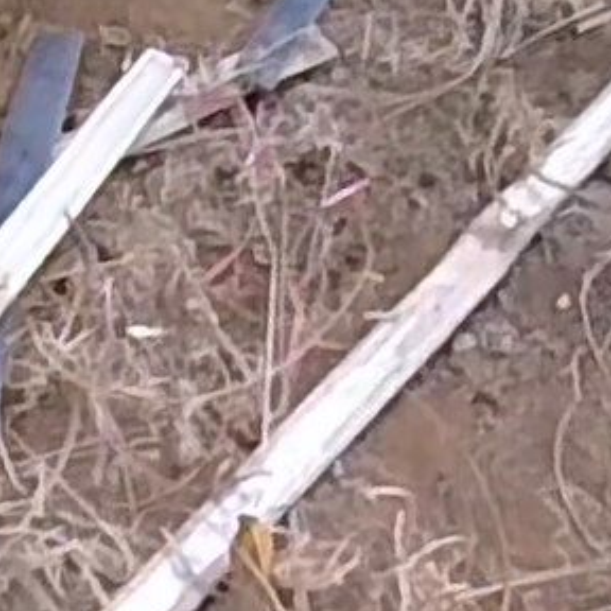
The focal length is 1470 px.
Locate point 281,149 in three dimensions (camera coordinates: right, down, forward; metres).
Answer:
(-0.016, -0.101, 0.950)

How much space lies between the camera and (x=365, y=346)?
0.845m

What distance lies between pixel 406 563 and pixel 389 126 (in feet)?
1.208

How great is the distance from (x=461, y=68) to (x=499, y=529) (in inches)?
14.59

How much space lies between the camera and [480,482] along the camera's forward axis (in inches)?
31.83

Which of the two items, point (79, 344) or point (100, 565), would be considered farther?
point (79, 344)

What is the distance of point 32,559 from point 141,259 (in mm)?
207

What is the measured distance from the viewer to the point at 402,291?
0.892 meters

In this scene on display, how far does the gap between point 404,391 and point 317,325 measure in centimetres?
6.2

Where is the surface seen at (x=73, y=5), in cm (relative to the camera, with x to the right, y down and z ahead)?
(-16.4, -21.2, 102.4)

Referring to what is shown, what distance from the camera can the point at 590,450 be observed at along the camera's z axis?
33.34 inches

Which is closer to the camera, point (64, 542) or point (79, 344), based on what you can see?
point (64, 542)

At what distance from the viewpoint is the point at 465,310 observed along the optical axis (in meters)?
0.881

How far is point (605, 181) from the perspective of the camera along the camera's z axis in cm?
99.4

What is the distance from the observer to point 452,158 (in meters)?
0.982

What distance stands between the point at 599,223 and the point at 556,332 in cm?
9.4

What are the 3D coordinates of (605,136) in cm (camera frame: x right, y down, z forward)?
(20.1, -11.4, 100.6)

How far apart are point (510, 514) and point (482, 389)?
91 mm

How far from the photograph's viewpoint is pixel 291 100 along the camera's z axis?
98.6cm

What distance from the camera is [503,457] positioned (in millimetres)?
832
